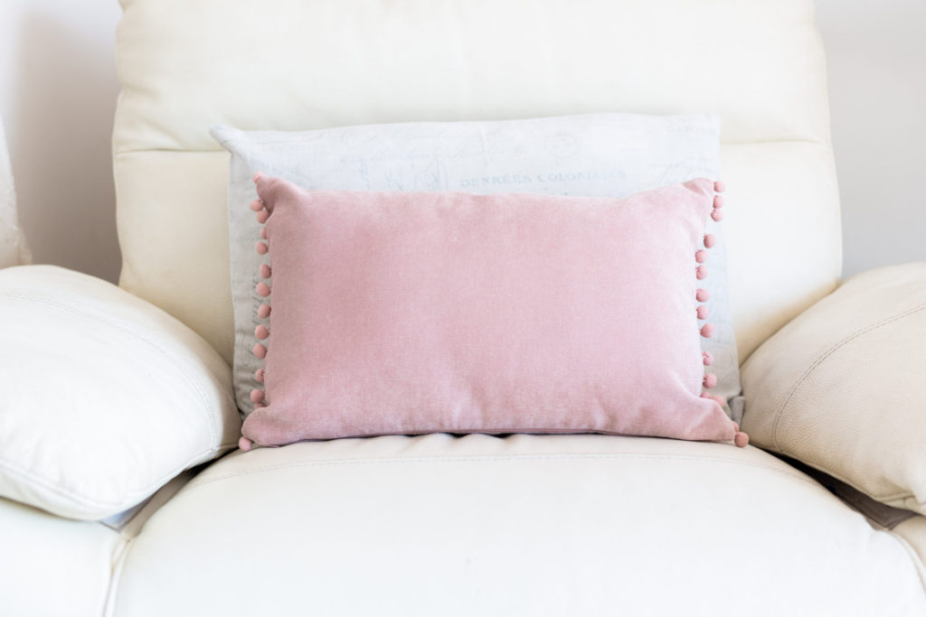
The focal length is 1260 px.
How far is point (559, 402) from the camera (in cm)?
119.7
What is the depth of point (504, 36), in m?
1.527
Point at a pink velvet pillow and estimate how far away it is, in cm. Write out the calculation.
Pixel: (483, 314)
Endpoints: (260, 311), (708, 325)
Span in pixels = √((708 - 260)² + (325 - 311)²) = 448 px
True span ≈ 43.2 cm
Distance = focal length × true span / span in pixels = 1260 × 43.2 / 448 = 121.5 cm
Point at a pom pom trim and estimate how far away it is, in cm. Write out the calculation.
Pixel: (263, 308)
Endpoints: (252, 447), (263, 175)
Span in pixels = √((263 - 252)² + (447 - 175)²) = 272 px
True span ≈ 28.7 cm
Distance = focal length × true span / span in pixels = 1260 × 28.7 / 272 = 132.9 cm
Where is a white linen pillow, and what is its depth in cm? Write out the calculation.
Pixel: (477, 169)
Endpoints: (230, 191), (715, 177)
Span in pixels = √((715 - 230)² + (191 - 177)²) = 485 px
True span ≈ 54.0 cm
Distance = focal length × true span / span in pixels = 1260 × 54.0 / 485 = 140.3 cm
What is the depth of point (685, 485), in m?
1.100
